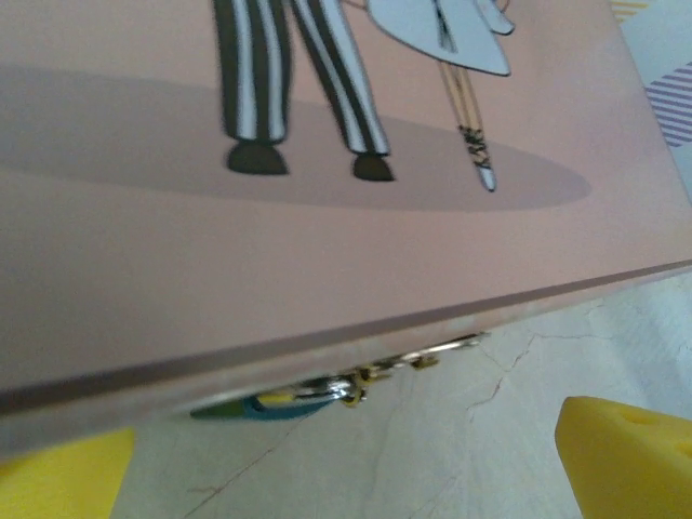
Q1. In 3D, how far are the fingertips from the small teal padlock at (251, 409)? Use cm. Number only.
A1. 3.7

